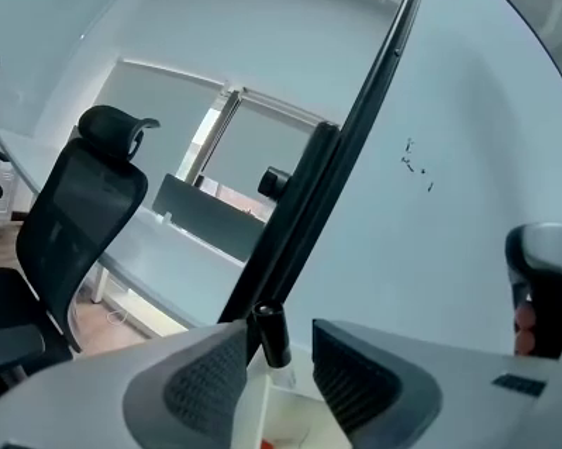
**Question:** Estimate depth: the point at (123, 341).
**Answer:** 1.00 m.

**Question:** What is the depth value of the point at (221, 178)?
**Answer:** 1.33 m.

**Question:** What's the length of the vector from the point at (123, 341) to the point at (150, 89)?
**Answer:** 1.77 m.

**Question:** Estimate the distance between the camera and the point at (150, 89).
**Answer:** 1.31 m.

**Question:** Let me check the distance from the point at (324, 145) to the point at (185, 124).
**Answer:** 1.49 m.

